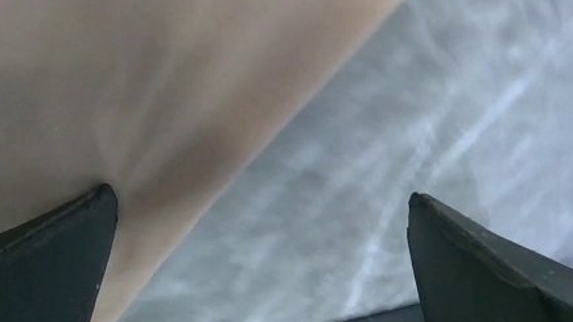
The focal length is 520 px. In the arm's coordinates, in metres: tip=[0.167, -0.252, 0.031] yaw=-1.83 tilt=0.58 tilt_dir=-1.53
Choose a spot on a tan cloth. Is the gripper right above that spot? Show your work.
Tan cloth: pixel (104, 0)
Going straight down, the gripper lands at: (222, 155)
Error right in the image: about -0.025 m
Error up in the image: about 0.059 m
Image right, in the arm's axes = (cos(yaw), sin(yaw)) = (cos(-1.83), sin(-1.83)) = (-0.256, -0.967)
Image up, in the arm's axes = (-sin(yaw), cos(yaw)) = (0.967, -0.256)
Move = error right * image right + error up * image up = -0.025 * (-0.256, -0.967) + 0.059 * (0.967, -0.256) = (0.063, 0.009) m
Goal = tip + move = (0.167, -0.252) + (0.063, 0.009) = (0.230, -0.243) m
Length of the move = sqrt(0.063^2 + 0.009^2) = 0.064 m
Lined up (within 0.02 m)? 0.064 >= 0.02, so no
